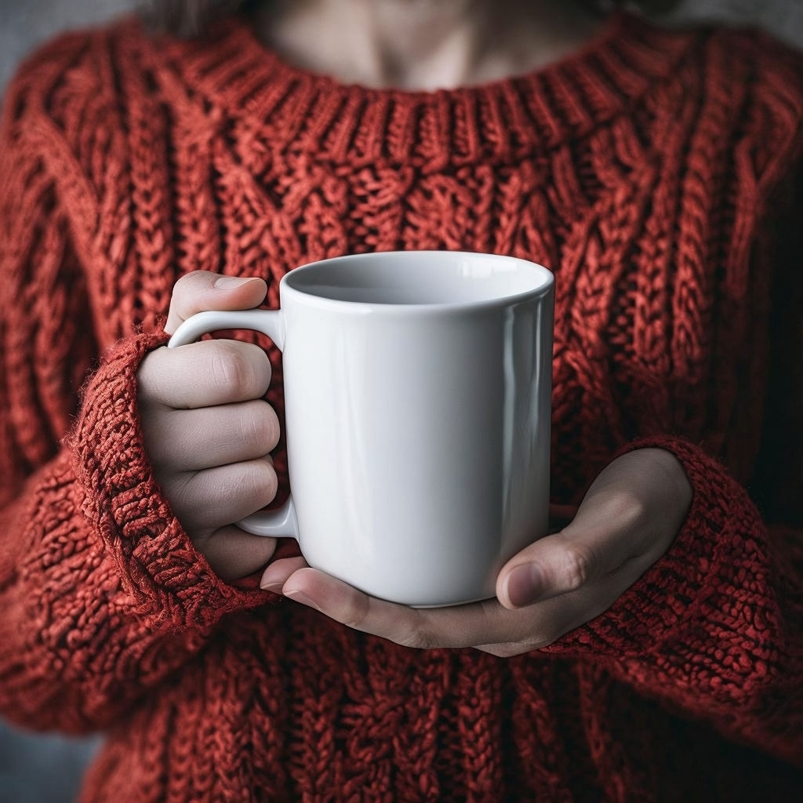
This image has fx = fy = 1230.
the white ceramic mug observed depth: 36 cm.
